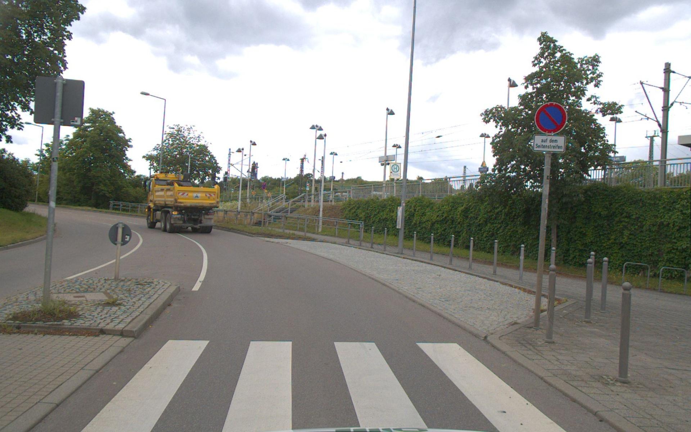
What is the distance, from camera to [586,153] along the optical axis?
941 inches

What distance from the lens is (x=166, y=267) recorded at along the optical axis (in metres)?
15.3

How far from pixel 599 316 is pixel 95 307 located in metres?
7.66

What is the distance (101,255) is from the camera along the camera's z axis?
18.2 meters

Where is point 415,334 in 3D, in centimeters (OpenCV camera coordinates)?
(84, 151, 759)

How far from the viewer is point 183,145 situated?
5886 centimetres

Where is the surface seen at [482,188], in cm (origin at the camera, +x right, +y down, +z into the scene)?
(585, -102, 2588)

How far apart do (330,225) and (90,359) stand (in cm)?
3209

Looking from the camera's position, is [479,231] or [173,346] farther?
[479,231]

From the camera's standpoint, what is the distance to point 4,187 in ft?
113

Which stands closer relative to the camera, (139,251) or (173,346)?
(173,346)

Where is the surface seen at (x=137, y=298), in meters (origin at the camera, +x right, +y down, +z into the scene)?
(-3.37, 1.29, 9.15)

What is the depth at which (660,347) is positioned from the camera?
7.35 meters

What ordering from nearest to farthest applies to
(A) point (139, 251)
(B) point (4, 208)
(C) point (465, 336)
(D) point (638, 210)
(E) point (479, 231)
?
(C) point (465, 336) < (A) point (139, 251) < (D) point (638, 210) < (E) point (479, 231) < (B) point (4, 208)

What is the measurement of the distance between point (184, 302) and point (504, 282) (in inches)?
297

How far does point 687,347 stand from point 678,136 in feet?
109

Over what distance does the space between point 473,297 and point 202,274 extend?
653 centimetres

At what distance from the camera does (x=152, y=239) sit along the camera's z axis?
26.9 meters

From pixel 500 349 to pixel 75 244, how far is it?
69.4 feet

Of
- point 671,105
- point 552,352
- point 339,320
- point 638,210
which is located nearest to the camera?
point 552,352

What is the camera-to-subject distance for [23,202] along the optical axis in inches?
1445

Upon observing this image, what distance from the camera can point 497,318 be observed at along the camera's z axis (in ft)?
27.9

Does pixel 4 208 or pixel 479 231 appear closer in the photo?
pixel 479 231
